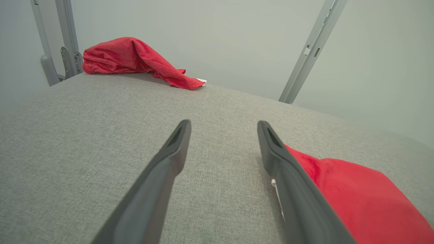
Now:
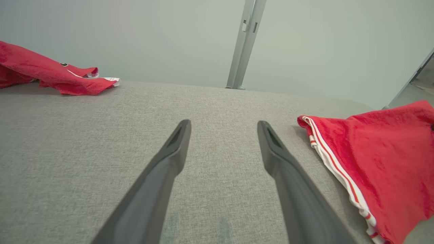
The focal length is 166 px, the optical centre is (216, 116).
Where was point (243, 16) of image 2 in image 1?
[307, 41]
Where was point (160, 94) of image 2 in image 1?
[234, 97]
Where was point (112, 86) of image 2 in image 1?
[201, 86]
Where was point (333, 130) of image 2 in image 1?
moved
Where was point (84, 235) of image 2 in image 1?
[202, 173]
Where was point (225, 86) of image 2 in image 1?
[277, 101]
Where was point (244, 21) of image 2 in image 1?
[307, 46]
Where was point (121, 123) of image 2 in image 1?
[212, 112]
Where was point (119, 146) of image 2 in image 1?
[214, 127]
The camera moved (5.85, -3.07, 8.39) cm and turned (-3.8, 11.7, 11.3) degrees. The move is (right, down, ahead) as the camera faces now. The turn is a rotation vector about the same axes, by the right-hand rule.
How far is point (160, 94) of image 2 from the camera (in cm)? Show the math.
Same point in image 1: (234, 97)
Lens distortion: small
Corrected for the turn = (234, 97) rotated by (3.8, -11.7, -11.3) degrees = (195, 86)
Shift in x = 195 - 160 = 35 px
Pixels from centre = 195 - 216 = -21 px
Depth = (focal length × move right - pixels from centre × move ahead) / shift = (166 × 5.85 - (-21) × 8.39) / 35 = (971.1 - (-176.19)) / 35 = 1147.29 / 35 = 32.8 cm
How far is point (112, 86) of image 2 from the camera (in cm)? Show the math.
Same point in image 1: (201, 86)
Lens distortion: small
Corrected for the turn = (201, 86) rotated by (3.8, -11.7, -11.3) degrees = (158, 80)
Shift in x = 158 - 112 = 46 px
Pixels from centre = 158 - 216 = -58 px
Depth = (focal length × move right - pixels from centre × move ahead) / shift = (166 × 5.85 - (-58) × 8.39) / 46 = (971.1 - (-486.62)) / 46 = 1457.72 / 46 = 31.7 cm
